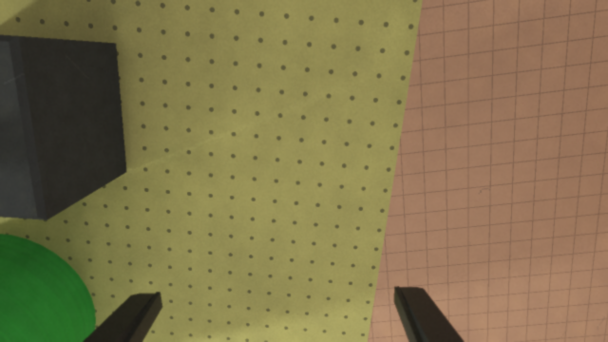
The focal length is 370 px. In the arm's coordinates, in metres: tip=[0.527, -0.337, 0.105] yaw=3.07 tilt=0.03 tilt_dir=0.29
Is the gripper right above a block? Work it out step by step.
Block: at (57, 123)
Going straight down, the gripper lands at: (287, 233)
Error right in the picture ≈ -0.061 m
Error up in the picture ≈ 0.054 m
Picture right, in the arm's axes = (cos(yaw), sin(yaw)) = (cos(3.07), sin(3.07)) = (-0.997, 0.072)
Picture up, in the arm's axes = (-sin(yaw), cos(yaw)) = (-0.072, -0.997)
Move = error right · picture right + error up · picture up = -0.061 · (-0.997, 0.072) + 0.054 · (-0.072, -0.997) = (0.057, -0.058) m
Target = tip + move = (0.527, -0.337) + (0.057, -0.058) = (0.584, -0.395) m
Length of the move = √(0.057² + (-0.058)²) = 0.081 m
Lined up (within 0.02 m)? 0.081 ≥ 0.02, so no
